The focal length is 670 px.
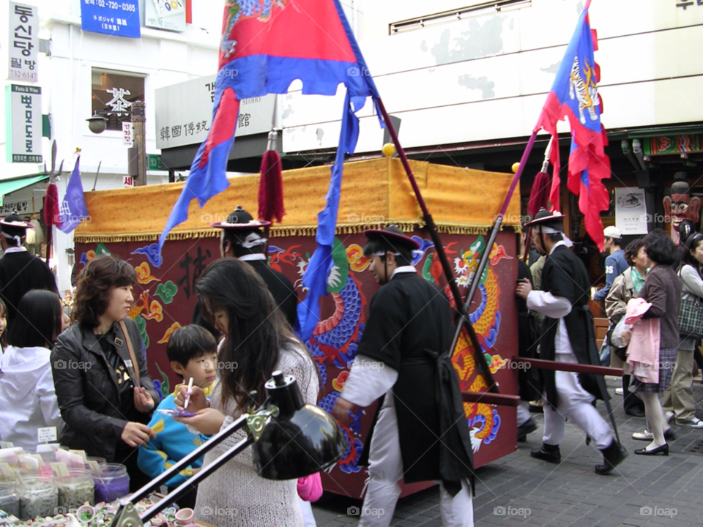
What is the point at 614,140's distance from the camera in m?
9.73

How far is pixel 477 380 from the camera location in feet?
16.3

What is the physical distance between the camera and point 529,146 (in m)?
5.20

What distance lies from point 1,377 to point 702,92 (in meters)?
9.24

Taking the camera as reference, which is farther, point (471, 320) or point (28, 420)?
point (471, 320)

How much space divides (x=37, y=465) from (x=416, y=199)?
2.80m

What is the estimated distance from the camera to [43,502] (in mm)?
2342

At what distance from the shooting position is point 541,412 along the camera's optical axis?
25.3ft

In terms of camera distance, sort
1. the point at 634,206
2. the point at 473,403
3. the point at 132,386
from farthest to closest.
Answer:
the point at 634,206, the point at 473,403, the point at 132,386

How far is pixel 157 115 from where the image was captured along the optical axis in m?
16.3

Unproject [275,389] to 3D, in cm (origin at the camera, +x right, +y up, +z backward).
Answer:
(-16, -26, -140)

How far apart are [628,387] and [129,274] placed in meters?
6.03

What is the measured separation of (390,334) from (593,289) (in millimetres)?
8030

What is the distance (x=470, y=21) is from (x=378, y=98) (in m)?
7.68

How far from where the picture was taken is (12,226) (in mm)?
6926

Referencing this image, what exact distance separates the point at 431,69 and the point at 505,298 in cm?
721

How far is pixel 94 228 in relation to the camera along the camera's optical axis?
22.5 ft

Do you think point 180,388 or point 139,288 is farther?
point 139,288

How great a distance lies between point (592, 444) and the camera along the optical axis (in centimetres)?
610

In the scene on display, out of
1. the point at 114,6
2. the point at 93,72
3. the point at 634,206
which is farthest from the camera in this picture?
the point at 93,72

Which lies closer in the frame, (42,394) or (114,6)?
(42,394)

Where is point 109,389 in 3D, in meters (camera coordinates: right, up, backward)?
(-1.20, -0.63, -3.31)

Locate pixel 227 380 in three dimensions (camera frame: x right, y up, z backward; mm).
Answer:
(-431, -406, -2314)
